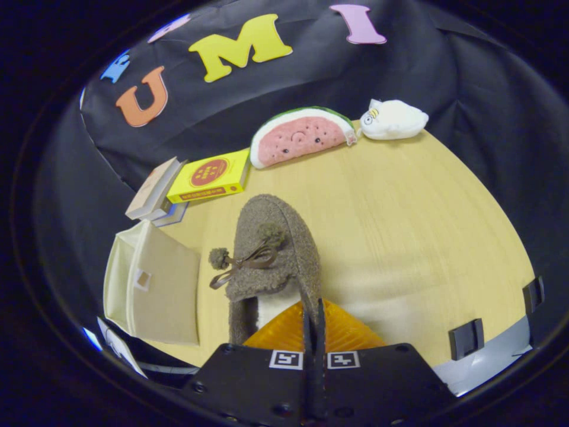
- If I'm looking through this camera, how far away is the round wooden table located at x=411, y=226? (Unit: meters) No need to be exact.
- 0.30 metres.
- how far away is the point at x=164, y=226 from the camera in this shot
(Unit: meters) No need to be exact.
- 0.59 metres.
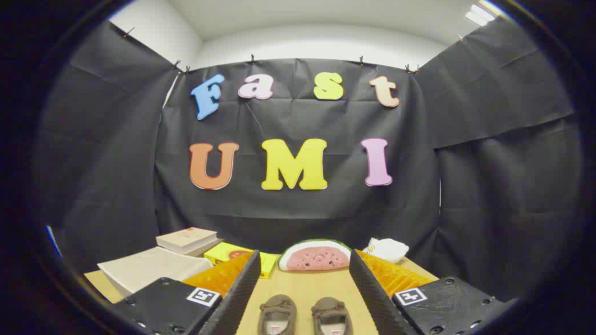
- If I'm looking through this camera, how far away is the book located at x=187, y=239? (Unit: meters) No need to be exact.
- 0.59 metres.
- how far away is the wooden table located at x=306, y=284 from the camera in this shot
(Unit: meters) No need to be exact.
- 0.51 metres.
